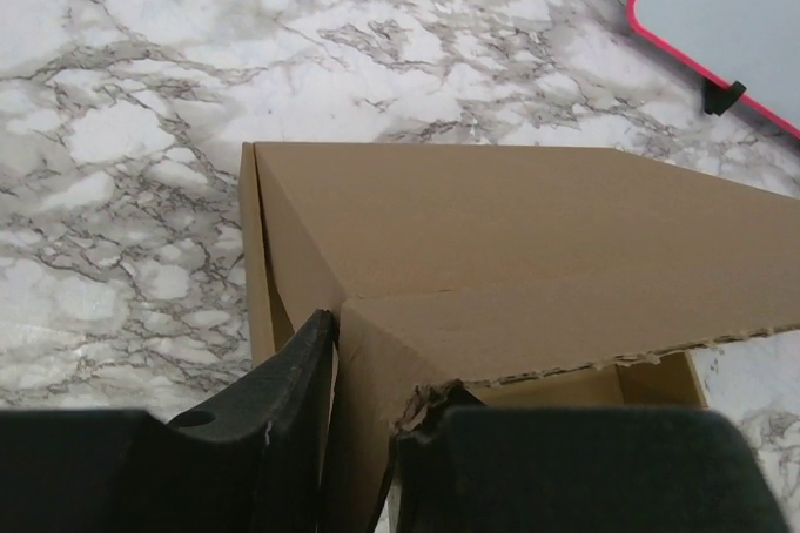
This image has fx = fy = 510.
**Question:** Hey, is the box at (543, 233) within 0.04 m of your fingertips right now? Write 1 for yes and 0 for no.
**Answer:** 0

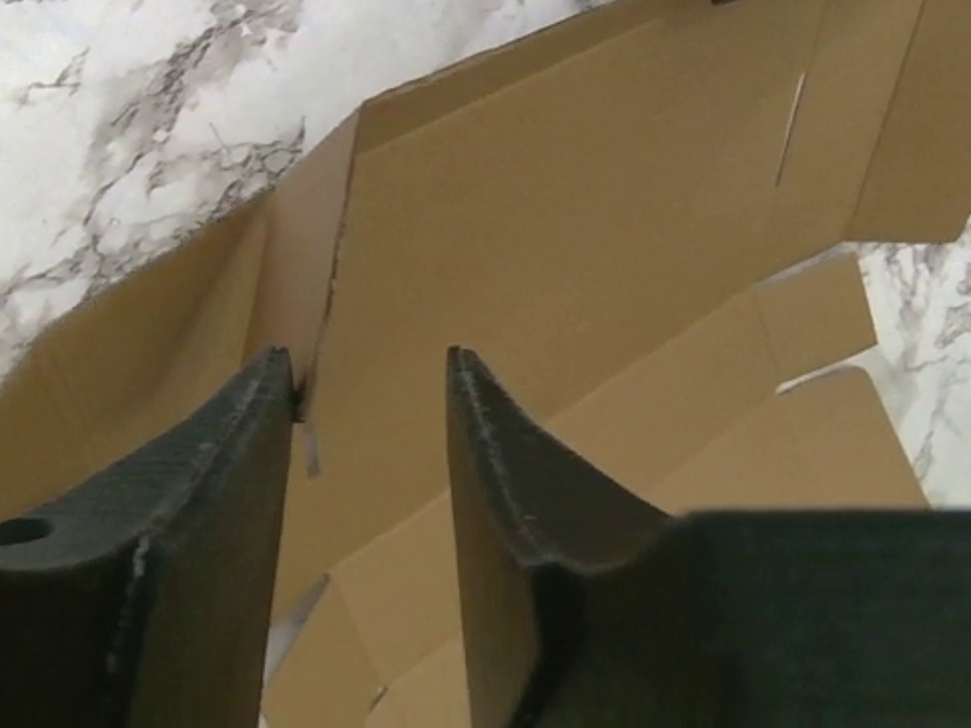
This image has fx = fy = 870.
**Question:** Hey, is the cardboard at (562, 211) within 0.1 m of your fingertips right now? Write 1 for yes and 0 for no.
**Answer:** 0

